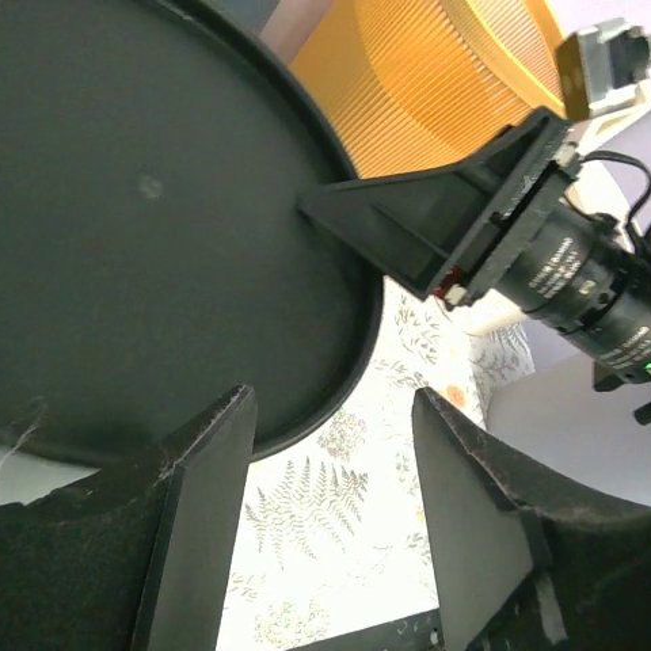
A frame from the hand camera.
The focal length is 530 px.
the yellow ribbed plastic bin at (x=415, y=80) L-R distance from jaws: 6.9 cm to the right
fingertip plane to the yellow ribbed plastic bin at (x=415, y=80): 39.6 cm
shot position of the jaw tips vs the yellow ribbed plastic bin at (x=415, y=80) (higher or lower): lower
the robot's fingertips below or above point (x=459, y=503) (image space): above
